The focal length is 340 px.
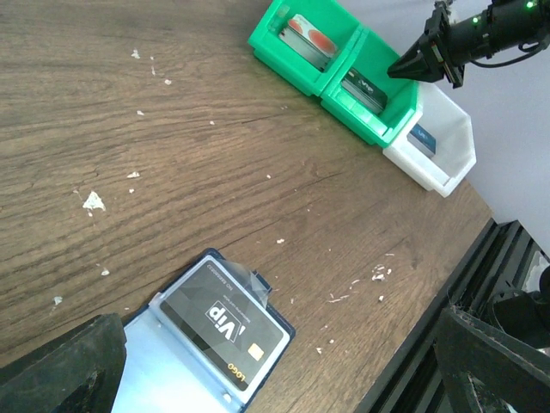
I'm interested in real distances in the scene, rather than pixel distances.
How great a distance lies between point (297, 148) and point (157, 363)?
11.47 inches

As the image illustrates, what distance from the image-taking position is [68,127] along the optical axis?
281mm

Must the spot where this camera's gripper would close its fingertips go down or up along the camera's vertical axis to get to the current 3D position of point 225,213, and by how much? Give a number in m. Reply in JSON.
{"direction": "up", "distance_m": 0.031}

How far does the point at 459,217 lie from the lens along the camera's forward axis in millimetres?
550

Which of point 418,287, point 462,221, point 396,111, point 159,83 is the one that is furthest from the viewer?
point 462,221

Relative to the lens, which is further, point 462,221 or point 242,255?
point 462,221

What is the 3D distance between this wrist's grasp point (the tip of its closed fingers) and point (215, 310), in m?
0.169

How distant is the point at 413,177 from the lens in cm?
52.2

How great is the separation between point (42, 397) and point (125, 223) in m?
0.217

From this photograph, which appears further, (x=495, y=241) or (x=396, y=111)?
(x=495, y=241)

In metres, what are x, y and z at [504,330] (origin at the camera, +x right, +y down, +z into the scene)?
(0.275, 0.147, 0.405)

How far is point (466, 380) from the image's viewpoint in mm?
81

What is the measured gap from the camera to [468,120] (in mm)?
569

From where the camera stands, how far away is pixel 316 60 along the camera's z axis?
1.768ft

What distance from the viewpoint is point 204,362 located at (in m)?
0.232

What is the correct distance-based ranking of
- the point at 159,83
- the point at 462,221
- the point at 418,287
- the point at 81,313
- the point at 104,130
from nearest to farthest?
1. the point at 81,313
2. the point at 104,130
3. the point at 159,83
4. the point at 418,287
5. the point at 462,221

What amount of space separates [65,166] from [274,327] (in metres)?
0.209

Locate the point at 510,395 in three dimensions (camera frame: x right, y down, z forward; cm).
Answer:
(4.6, 3.7, 6.6)

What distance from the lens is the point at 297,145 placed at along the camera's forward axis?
427 mm

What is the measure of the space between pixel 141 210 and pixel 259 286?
116mm

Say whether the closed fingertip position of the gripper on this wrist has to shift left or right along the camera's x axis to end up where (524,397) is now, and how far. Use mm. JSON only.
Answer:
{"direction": "right", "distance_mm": 45}

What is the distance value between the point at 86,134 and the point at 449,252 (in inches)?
18.58

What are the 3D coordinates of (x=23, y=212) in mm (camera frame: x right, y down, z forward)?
(-178, 2, 232)

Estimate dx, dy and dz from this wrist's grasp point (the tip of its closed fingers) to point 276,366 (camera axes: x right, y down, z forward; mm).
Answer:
(-2, 90, 173)

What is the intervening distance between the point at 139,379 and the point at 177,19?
16.69 inches

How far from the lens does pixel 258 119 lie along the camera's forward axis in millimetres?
414

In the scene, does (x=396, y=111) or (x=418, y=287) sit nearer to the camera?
(x=418, y=287)
